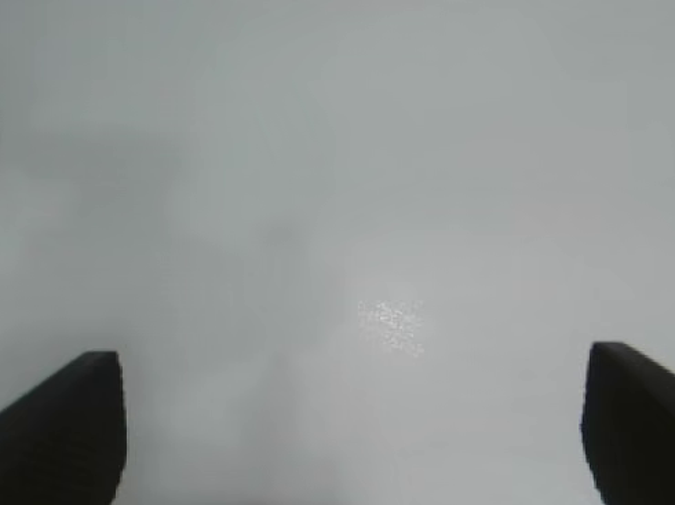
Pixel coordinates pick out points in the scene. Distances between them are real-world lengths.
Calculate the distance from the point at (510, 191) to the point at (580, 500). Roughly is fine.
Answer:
0.17 m
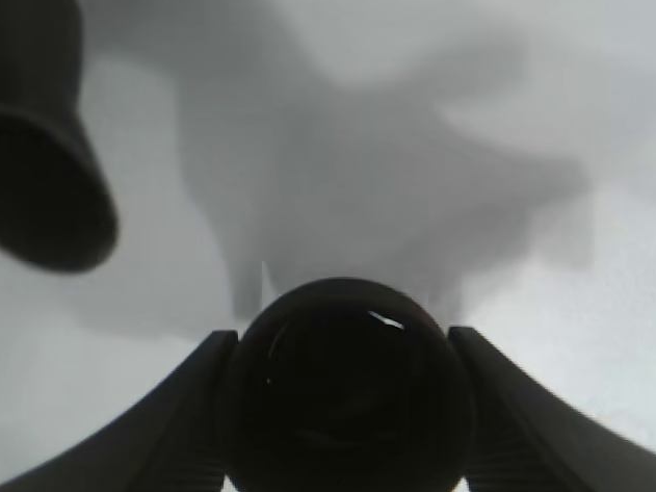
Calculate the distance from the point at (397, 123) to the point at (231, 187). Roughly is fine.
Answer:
0.05 m
